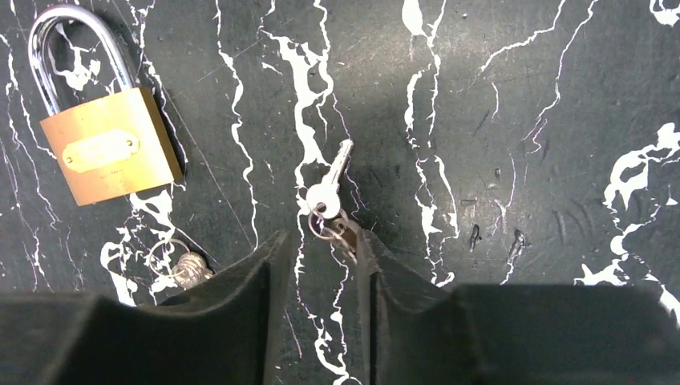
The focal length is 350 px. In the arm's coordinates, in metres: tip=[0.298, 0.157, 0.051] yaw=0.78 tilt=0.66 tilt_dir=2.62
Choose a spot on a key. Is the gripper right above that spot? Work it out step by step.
Key: pixel (321, 192)
Where the gripper would land: (337, 214)
Gap right in the image ≈ -0.009 m
Gap up in the image ≈ 0.011 m
Image right, in the arm's axes = (cos(yaw), sin(yaw)) = (cos(0.78), sin(0.78)) = (0.711, 0.703)
Image up, in the arm's axes = (-sin(yaw), cos(yaw)) = (-0.703, 0.711)
Move = gap right × image right + gap up × image up = -0.009 × (0.711, 0.703) + 0.011 × (-0.703, 0.711) = (-0.014, 0.001) m
Goal = tip + move = (0.298, 0.157) + (-0.014, 0.001) = (0.284, 0.158) m
Length of the move = √((-0.014)² + 0.001²) = 0.014 m
Lined up (within 0.02 m)? 0.014 < 0.02, so yes
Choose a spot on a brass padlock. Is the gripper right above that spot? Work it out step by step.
Brass padlock: pixel (107, 135)
Where the gripper would land: (337, 214)
Gap right in the image ≈ -0.119 m
Gap up in the image ≈ 0.040 m
Image right, in the arm's axes = (cos(yaw), sin(yaw)) = (cos(0.78), sin(0.78)) = (0.711, 0.703)
Image up, in the arm's axes = (-sin(yaw), cos(yaw)) = (-0.703, 0.711)
Move = gap right × image right + gap up × image up = -0.119 × (0.711, 0.703) + 0.040 × (-0.703, 0.711) = (-0.113, -0.055) m
Goal = tip + move = (0.298, 0.157) + (-0.113, -0.055) = (0.185, 0.102) m
Length of the move = √((-0.113)² + (-0.055)²) = 0.126 m
Lined up (within 0.02 m)? 0.126 ≥ 0.02, so no
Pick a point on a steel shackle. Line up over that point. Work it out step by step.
Steel shackle: pixel (46, 22)
Where the gripper would land: (337, 214)
Gap right in the image ≈ -0.153 m
Gap up in the image ≈ 0.097 m
Image right, in the arm's axes = (cos(yaw), sin(yaw)) = (cos(0.78), sin(0.78)) = (0.711, 0.703)
Image up, in the arm's axes = (-sin(yaw), cos(yaw)) = (-0.703, 0.711)
Move = gap right × image right + gap up × image up = -0.153 × (0.711, 0.703) + 0.097 × (-0.703, 0.711) = (-0.177, -0.039) m
Goal = tip + move = (0.298, 0.157) + (-0.177, -0.039) = (0.121, 0.118) m
Length of the move = √((-0.177)² + (-0.039)²) = 0.181 m
Lined up to begin with (within 0.02 m)? 0.181 ≥ 0.02, so no
